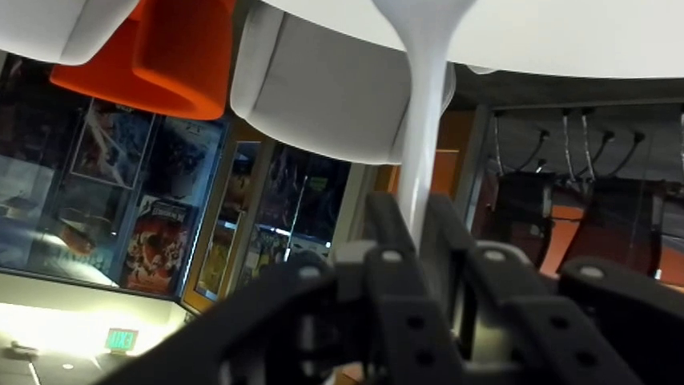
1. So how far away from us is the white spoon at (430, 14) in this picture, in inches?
7.0 inches.
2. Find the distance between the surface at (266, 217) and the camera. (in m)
5.332 metres.
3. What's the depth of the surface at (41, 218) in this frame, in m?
5.661 metres.
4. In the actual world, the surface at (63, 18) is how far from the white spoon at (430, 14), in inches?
56.1 inches.
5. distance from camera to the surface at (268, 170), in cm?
536.8 centimetres.
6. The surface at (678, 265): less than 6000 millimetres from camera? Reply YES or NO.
YES.
